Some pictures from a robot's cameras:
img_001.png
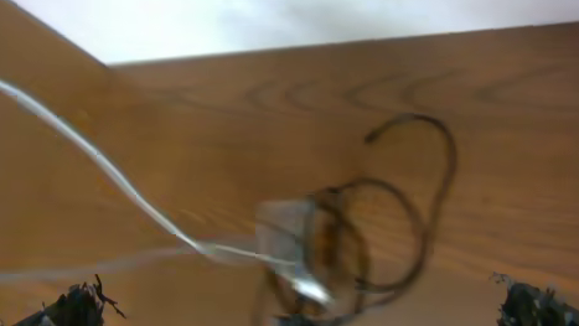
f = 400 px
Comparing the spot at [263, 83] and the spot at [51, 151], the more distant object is the spot at [51, 151].
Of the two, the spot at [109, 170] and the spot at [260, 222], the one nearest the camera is the spot at [260, 222].
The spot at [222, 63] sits 84 centimetres from the camera.
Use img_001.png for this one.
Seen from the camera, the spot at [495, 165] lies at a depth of 50 centimetres.
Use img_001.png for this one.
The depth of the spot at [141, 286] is 71 centimetres.
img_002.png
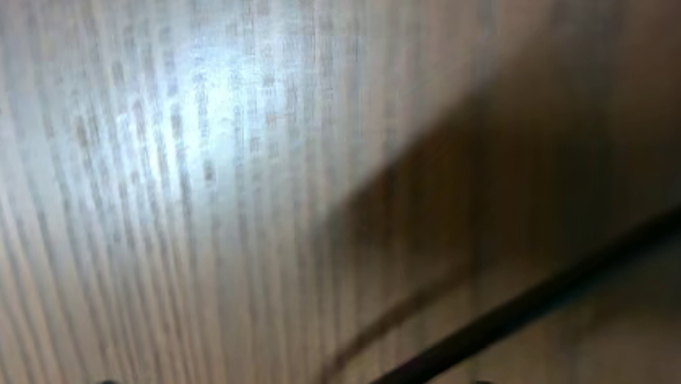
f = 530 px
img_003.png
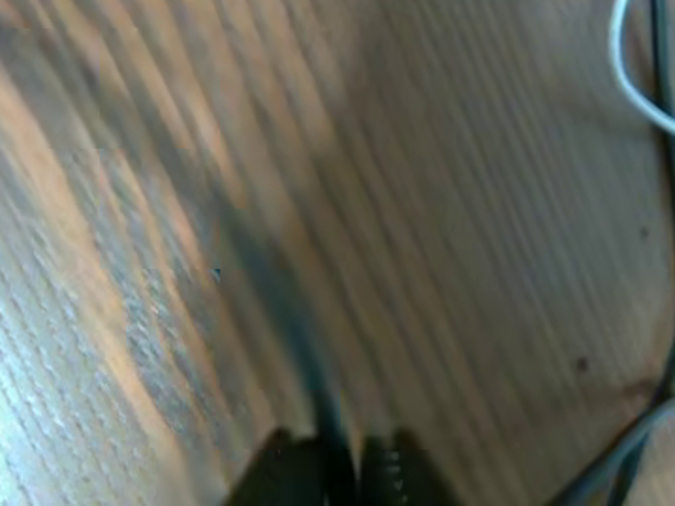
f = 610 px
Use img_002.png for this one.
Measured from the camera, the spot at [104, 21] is 12 centimetres away.
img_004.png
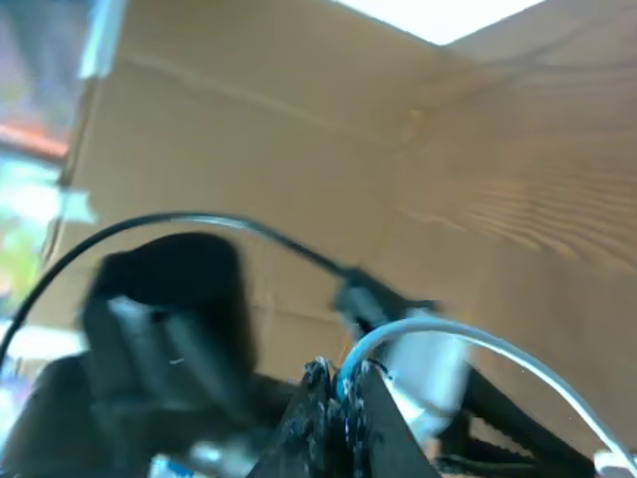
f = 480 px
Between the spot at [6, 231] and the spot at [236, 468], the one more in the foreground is the spot at [236, 468].
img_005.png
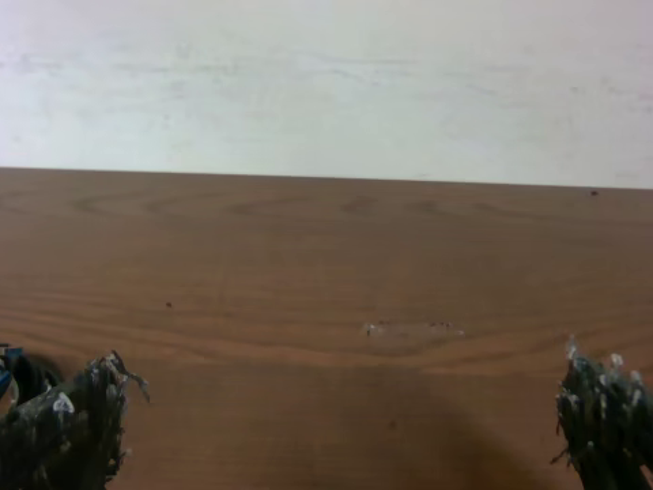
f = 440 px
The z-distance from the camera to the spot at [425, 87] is 55 centimetres.
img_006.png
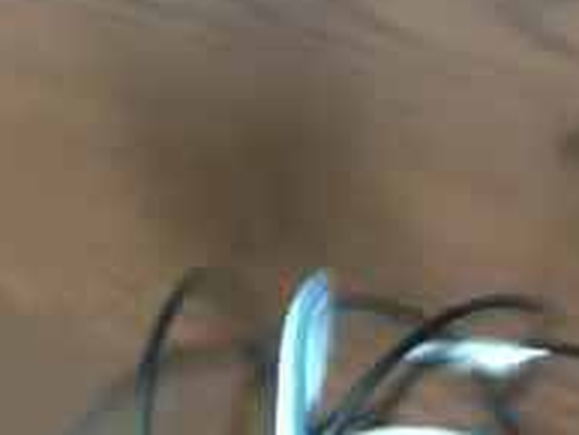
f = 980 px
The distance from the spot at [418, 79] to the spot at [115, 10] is 22 centimetres.
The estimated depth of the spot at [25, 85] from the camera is 66 centimetres.
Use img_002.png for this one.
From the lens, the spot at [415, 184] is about 12 centimetres away.
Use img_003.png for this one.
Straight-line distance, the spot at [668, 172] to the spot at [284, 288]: 13 centimetres.
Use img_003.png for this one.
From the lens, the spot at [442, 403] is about 17 centimetres away.
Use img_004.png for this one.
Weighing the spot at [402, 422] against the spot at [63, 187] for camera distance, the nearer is the spot at [402, 422].
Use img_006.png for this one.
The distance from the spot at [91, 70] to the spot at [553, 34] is 29 centimetres.
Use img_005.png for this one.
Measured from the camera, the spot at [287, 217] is 52 centimetres away.
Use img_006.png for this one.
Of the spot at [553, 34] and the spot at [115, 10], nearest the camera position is the spot at [553, 34].
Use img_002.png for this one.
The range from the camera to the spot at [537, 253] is 12 centimetres.
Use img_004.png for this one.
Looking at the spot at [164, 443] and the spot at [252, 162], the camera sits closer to the spot at [164, 443].
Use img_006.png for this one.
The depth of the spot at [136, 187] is 59 centimetres.
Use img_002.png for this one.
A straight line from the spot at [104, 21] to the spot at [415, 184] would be 8 centimetres long.
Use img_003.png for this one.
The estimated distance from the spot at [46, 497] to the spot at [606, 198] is 17 centimetres.
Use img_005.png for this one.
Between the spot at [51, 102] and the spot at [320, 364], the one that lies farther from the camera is the spot at [51, 102].
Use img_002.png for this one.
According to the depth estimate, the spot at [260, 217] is 13 centimetres from the camera.
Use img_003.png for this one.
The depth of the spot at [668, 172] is 20 centimetres.
